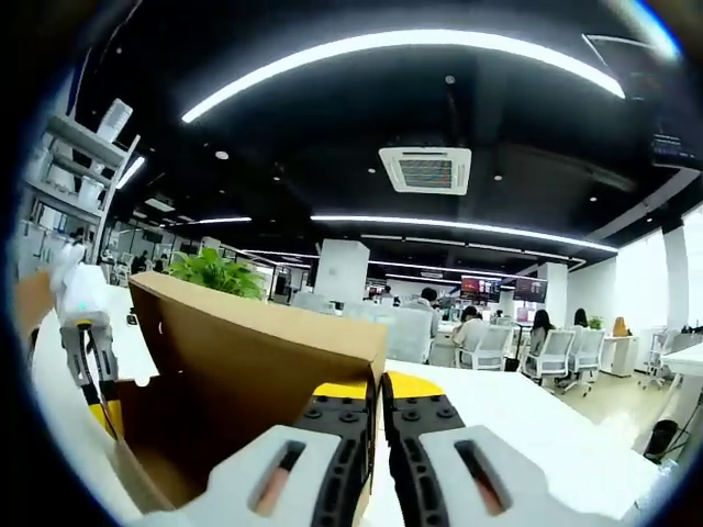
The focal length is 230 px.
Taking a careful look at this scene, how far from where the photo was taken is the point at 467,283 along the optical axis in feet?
10.533

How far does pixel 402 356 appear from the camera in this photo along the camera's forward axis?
102.3 cm

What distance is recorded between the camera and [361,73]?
140.3 cm

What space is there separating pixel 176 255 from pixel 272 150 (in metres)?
2.465

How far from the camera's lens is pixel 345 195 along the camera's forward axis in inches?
139.89

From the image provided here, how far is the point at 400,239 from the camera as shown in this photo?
15.385 ft

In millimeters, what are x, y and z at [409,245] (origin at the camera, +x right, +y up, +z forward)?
(791, 449, 4716)

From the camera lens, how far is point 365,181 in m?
3.070

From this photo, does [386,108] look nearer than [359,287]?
Yes

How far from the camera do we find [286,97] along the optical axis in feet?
5.484

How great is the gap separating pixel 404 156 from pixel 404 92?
2.384 feet

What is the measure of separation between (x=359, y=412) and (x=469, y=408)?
0.571 m

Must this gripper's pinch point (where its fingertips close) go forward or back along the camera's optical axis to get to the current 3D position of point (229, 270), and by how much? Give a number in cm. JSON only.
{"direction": "forward", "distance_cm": 53.5}

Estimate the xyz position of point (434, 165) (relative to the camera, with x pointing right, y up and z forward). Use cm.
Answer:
(67.8, 108.7, 223.5)

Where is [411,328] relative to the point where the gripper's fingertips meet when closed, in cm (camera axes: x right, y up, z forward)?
(18.5, -24.2, 95.1)

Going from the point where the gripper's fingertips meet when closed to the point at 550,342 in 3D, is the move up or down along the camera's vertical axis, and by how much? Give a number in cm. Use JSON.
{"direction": "down", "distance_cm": 77.7}

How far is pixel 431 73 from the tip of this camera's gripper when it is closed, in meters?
2.033

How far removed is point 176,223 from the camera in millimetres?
4381

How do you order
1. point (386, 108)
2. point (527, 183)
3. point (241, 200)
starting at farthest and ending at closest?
point (241, 200), point (527, 183), point (386, 108)

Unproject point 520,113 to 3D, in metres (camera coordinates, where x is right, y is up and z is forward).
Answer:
(1.345, 1.385, 1.408)

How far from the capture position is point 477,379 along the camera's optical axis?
29.07 inches

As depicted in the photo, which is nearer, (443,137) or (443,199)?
(443,137)

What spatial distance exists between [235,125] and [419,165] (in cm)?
221.4

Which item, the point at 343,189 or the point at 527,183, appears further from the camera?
the point at 343,189

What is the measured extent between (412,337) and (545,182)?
271.1 centimetres

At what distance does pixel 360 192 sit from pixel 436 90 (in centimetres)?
207.1

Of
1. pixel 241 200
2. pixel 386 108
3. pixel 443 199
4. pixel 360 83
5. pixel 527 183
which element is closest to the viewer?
pixel 360 83
